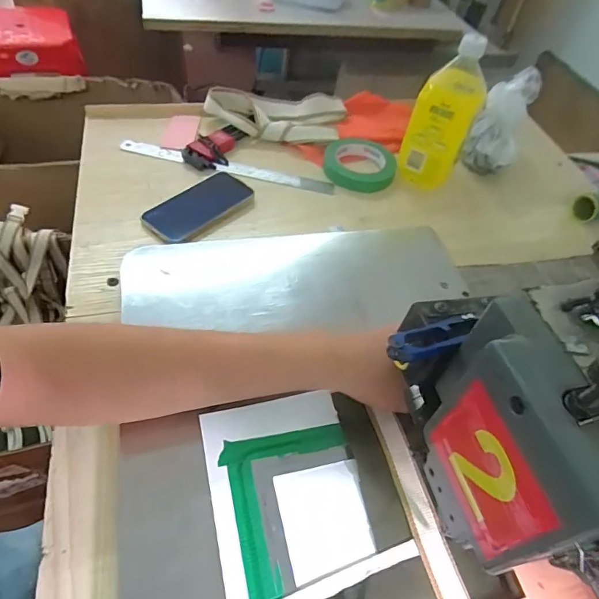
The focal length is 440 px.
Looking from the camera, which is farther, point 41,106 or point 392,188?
point 41,106

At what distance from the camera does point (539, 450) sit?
185 mm

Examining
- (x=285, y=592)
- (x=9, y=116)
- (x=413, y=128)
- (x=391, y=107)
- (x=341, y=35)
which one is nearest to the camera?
(x=285, y=592)

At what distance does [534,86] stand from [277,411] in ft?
2.033

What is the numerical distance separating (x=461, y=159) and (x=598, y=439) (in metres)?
0.612

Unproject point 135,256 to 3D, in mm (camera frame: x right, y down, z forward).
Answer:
(-195, -52, 522)

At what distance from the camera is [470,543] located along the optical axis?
269mm

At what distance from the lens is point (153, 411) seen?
0.368 meters

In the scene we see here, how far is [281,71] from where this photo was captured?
2101 mm

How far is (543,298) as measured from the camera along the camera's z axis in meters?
0.218

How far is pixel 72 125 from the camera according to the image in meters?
1.298

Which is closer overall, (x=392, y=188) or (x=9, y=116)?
(x=392, y=188)

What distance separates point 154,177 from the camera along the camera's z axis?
633 millimetres

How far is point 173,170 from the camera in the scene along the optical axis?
25.52 inches

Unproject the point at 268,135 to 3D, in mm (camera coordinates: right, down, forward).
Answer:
(-50, -261, 699)

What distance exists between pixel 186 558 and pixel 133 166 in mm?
524

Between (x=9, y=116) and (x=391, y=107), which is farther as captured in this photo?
(x=9, y=116)

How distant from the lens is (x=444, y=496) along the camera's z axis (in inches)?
11.32

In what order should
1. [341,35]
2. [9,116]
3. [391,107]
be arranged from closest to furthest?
1. [391,107]
2. [341,35]
3. [9,116]

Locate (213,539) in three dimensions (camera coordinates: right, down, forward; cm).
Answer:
(-6.7, 18.7, 34.1)

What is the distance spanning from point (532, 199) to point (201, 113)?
21.57 inches

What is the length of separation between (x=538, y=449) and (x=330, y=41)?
121.6 centimetres

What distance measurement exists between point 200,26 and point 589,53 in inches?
47.11
